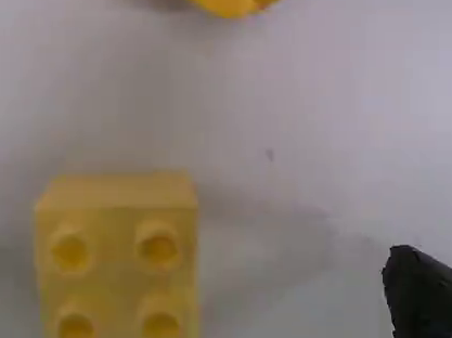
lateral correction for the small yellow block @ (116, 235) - left
